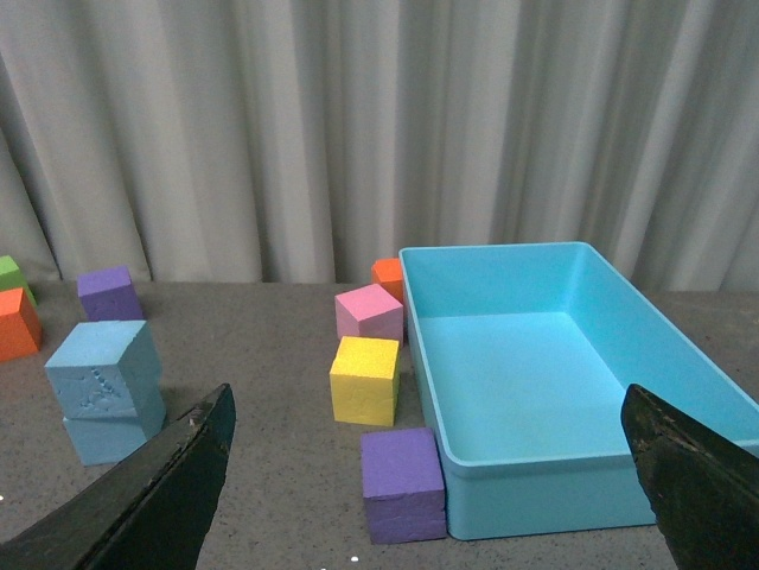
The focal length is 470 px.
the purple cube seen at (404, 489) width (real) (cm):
6
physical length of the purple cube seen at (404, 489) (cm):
8
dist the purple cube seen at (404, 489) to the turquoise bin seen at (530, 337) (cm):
32
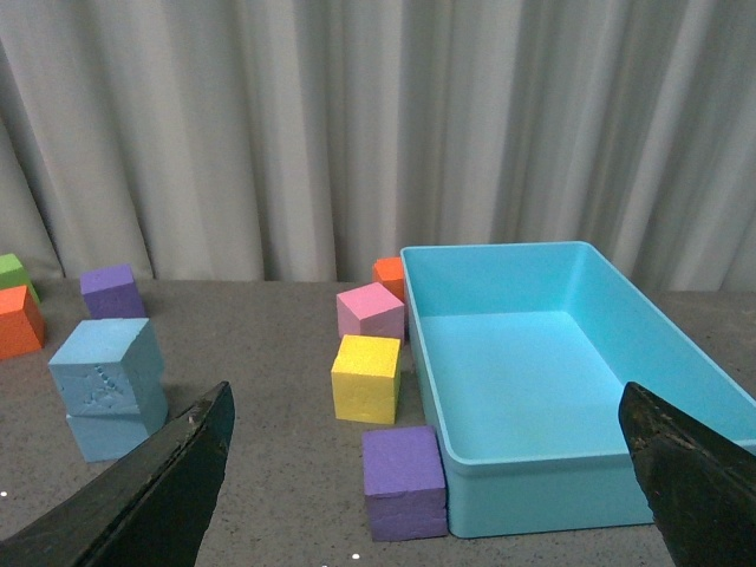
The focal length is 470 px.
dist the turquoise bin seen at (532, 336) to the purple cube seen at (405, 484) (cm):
32
